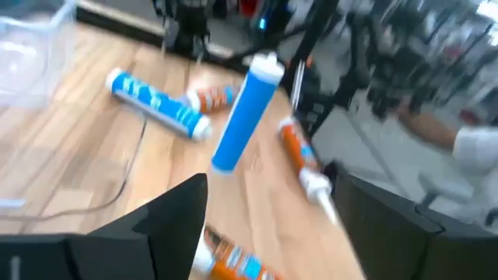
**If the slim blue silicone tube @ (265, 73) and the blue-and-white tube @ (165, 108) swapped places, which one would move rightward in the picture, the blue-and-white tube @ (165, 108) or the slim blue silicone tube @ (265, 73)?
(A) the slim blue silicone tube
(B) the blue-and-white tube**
B

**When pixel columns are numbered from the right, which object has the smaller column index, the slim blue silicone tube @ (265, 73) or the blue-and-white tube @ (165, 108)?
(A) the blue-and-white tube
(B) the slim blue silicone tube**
B

